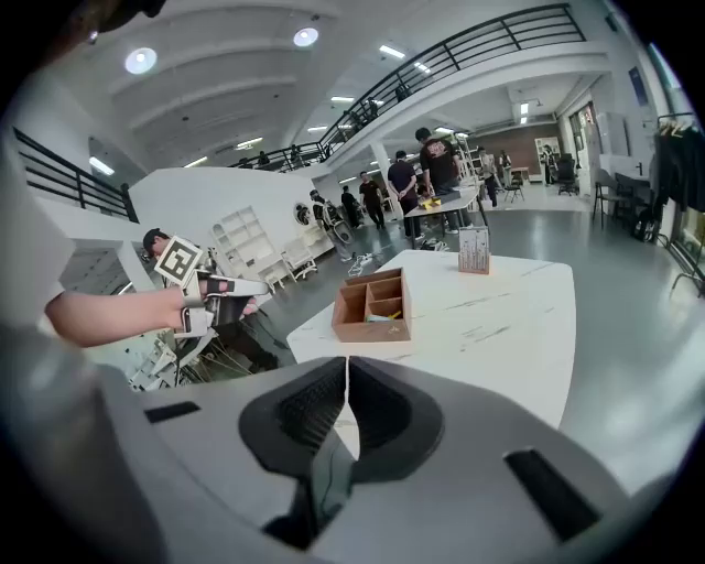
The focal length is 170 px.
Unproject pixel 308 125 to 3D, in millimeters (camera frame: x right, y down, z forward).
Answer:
(-1545, -5651, 4753)

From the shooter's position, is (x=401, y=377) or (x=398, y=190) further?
(x=398, y=190)

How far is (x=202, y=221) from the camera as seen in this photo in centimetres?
251.4

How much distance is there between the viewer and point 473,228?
0.435 meters

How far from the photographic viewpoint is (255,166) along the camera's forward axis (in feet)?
13.639

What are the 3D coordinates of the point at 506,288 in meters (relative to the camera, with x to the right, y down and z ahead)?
(0.421, 0.027, 0.355)

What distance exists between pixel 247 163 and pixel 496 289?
245.96 inches

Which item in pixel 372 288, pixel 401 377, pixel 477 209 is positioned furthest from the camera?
pixel 477 209

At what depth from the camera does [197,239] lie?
2487 millimetres

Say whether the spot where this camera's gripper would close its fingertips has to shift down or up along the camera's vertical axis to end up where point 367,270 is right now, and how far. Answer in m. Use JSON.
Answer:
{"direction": "up", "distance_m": 0.176}

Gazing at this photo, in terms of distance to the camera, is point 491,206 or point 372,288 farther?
point 491,206

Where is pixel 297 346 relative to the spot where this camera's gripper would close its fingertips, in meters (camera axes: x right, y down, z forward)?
(-0.166, 0.169, 0.401)

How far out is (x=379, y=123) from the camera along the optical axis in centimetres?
307.3

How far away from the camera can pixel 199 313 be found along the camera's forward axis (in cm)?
20.9

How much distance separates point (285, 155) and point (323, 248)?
348.1cm

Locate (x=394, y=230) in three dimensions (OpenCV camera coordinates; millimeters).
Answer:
(1070, -1160, 3908)

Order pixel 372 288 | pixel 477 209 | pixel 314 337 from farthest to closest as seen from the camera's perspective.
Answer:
pixel 477 209, pixel 314 337, pixel 372 288

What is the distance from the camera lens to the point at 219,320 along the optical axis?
10.02 inches

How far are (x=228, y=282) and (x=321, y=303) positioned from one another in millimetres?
2118

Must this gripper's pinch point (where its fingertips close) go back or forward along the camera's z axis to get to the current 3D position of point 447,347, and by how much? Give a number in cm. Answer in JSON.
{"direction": "forward", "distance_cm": 20.5}

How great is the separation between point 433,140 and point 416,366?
8.898ft

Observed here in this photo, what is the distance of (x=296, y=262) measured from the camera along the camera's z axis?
3289 mm

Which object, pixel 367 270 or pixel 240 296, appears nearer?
pixel 240 296

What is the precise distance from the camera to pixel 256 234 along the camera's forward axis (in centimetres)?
319.8

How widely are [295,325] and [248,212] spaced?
265.5 cm

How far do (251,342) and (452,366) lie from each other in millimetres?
1705

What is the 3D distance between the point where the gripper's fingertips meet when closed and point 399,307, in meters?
0.313
